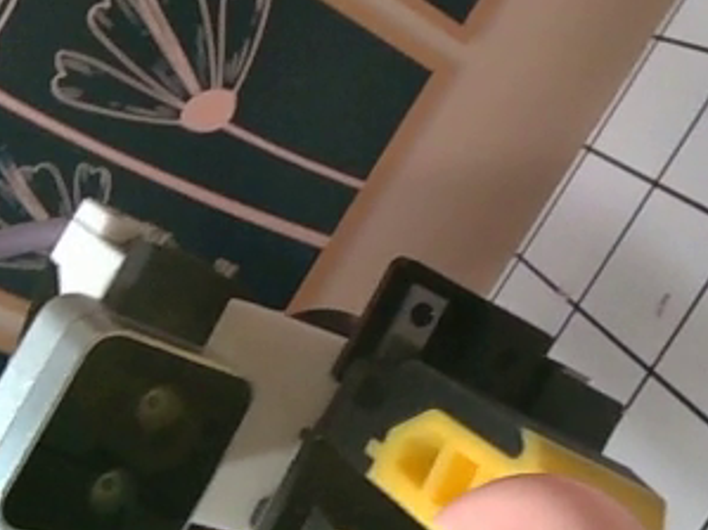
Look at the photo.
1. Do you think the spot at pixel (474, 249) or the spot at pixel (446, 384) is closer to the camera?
The spot at pixel (446, 384).
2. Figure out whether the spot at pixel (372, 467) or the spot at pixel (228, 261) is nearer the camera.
The spot at pixel (372, 467).
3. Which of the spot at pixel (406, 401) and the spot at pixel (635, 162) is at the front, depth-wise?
The spot at pixel (406, 401).
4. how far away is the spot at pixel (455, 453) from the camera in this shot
178 millimeters.
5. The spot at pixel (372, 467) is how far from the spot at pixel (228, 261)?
579 millimeters.
